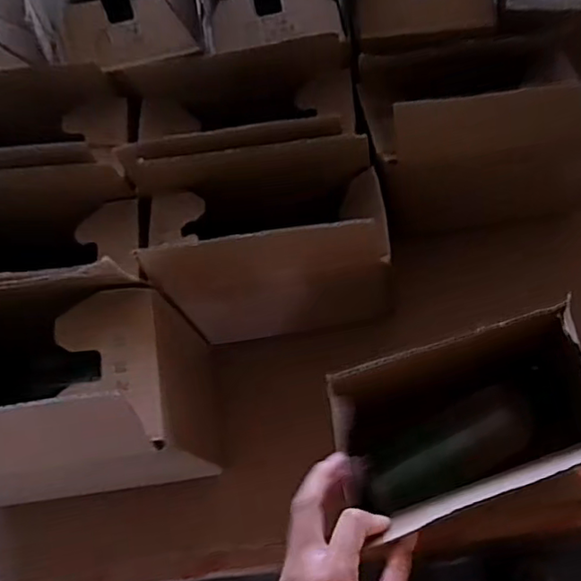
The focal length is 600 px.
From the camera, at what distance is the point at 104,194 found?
582 millimetres

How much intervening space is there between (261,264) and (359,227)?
0.088 meters

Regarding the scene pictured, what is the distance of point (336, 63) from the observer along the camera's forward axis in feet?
1.901

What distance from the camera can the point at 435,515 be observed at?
0.367m

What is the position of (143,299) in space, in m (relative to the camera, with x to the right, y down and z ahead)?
(-0.106, 0.012, 0.505)

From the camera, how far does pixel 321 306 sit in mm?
579

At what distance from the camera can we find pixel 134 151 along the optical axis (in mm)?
538

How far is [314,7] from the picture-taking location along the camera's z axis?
58.9cm

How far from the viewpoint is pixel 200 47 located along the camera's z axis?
589mm

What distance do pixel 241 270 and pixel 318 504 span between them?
21.4cm

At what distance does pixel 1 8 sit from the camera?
0.589 metres

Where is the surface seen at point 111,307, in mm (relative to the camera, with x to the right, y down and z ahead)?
(-129, 18, 501)

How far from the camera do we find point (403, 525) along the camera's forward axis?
1.225ft

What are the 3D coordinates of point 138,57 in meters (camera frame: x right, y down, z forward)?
(-0.124, -0.202, 0.602)
